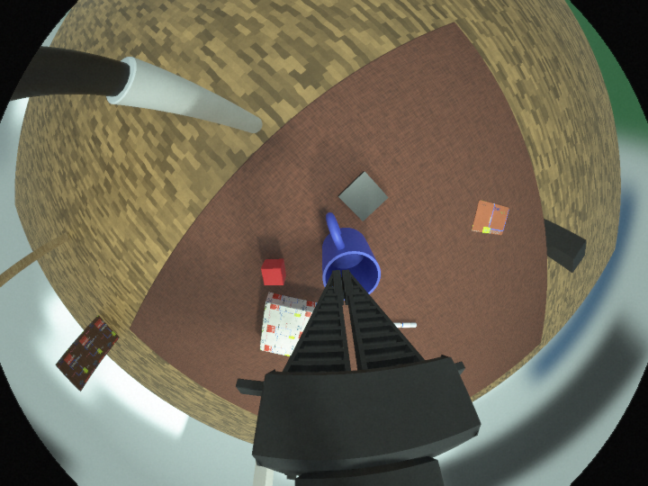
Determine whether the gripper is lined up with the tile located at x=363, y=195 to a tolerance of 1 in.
no
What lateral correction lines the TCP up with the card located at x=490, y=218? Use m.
0.274 m right
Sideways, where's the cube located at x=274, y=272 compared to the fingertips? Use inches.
3.3 in left
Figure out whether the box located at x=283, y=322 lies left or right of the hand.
left
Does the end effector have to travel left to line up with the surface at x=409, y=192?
no
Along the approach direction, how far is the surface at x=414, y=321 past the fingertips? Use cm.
10.9 cm
